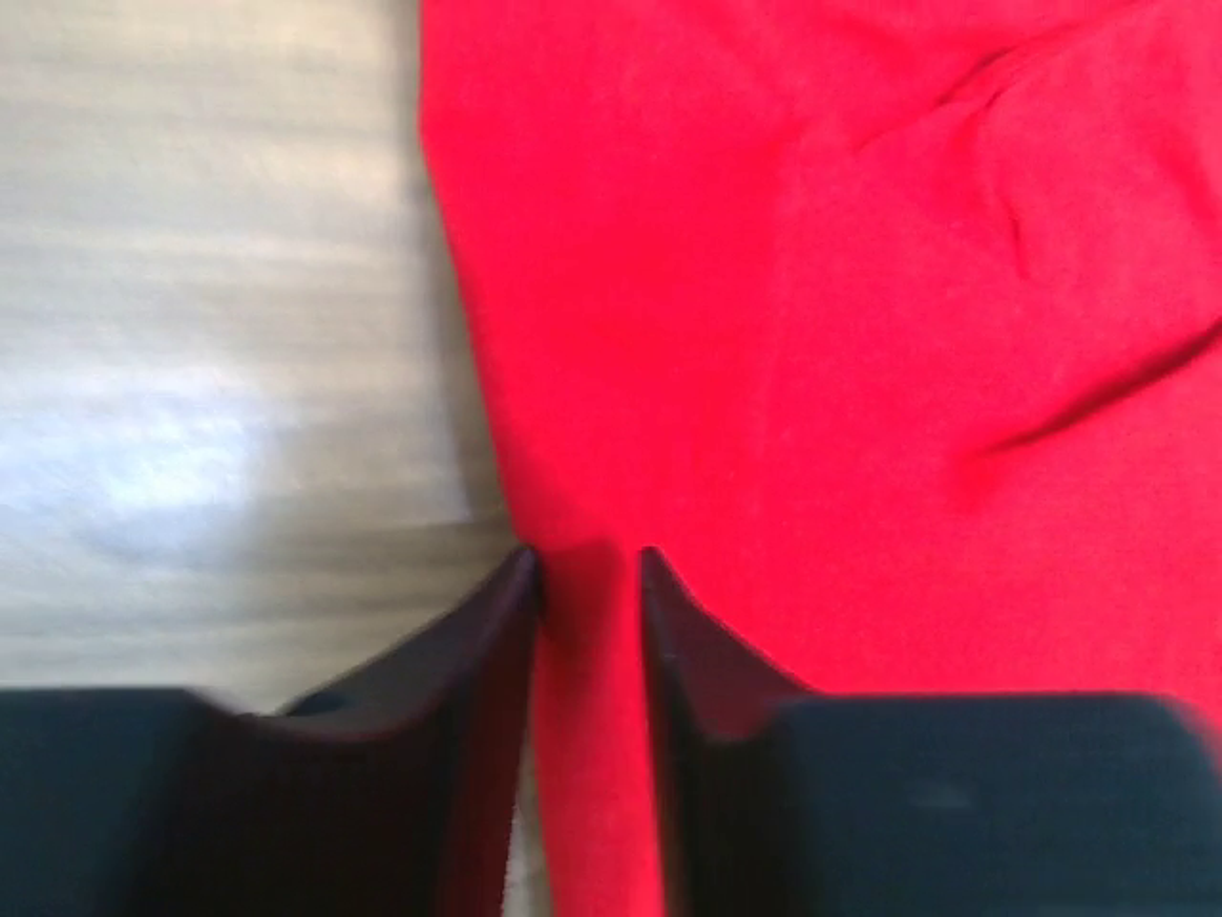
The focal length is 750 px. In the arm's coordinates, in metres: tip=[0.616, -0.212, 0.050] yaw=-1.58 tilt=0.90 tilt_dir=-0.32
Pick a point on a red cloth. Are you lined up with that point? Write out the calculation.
Red cloth: at (842, 287)
Going straight down, the gripper lands at: (578, 559)
Gap right in the picture ≈ 0.070 m
Gap up in the picture ≈ 0.062 m
Picture right, in the arm's axes = (cos(yaw), sin(yaw)) = (cos(-1.58), sin(-1.58)) = (-0.009, -1.000)
Picture up, in the arm's axes = (-sin(yaw), cos(yaw)) = (1.000, -0.009)
Move = gap right × picture right + gap up × picture up = 0.070 × (-0.009, -1.000) + 0.062 × (1.000, -0.009) = (0.061, -0.071) m
New position = tip + move = (0.616, -0.212) + (0.061, -0.071) = (0.677, -0.283) m
Distance to move = √(0.061² + (-0.071)²) = 0.094 m
Lined up (within 0.02 m)? 0.094 ≥ 0.02, so no
